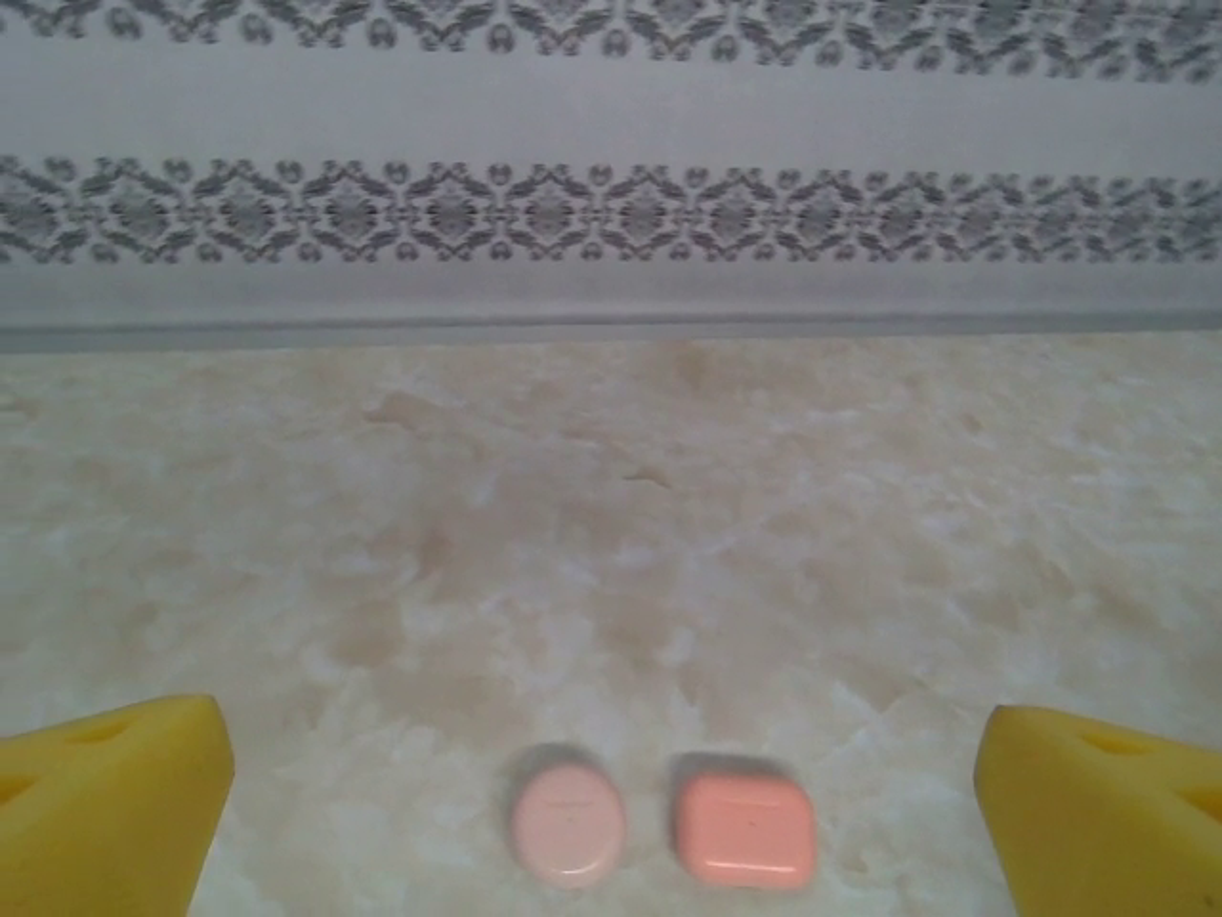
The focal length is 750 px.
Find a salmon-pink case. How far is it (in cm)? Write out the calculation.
Position in the image: (743, 828)
Edges: (676, 831), (814, 831)
Size in the image = 814 - 676 = 138 px
Real size: about 5.9 cm
Depth = focal length * real size / size in the image = 750 * 5.9 / 138 = 32.1 cm
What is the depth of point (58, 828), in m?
0.064
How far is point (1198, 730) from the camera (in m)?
0.381
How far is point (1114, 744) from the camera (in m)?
0.075
